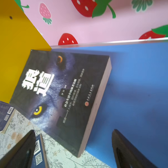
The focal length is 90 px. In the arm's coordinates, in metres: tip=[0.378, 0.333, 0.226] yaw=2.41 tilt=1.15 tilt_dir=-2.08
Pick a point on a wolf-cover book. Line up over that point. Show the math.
Wolf-cover book: at (59, 89)
Spot straight below the gripper: (86, 140)
Error right in the image ≈ -0.038 m
Error up in the image ≈ 0.074 m
Image right, in the arm's axes = (cos(yaw), sin(yaw)) = (cos(2.41), sin(2.41)) = (-0.744, 0.668)
Image up, in the arm's axes = (-sin(yaw), cos(yaw)) = (-0.668, -0.744)
Move = error right * image right + error up * image up = -0.038 * (-0.744, 0.668) + 0.074 * (-0.668, -0.744) = (-0.021, -0.080) m
Goal = tip + move = (0.378, 0.333) + (-0.021, -0.080) = (0.357, 0.253) m
Length of the move = sqrt((-0.021)^2 + (-0.080)^2) = 0.083 m
Lined up before moving (within 0.02 m)? 0.083 >= 0.02, so no
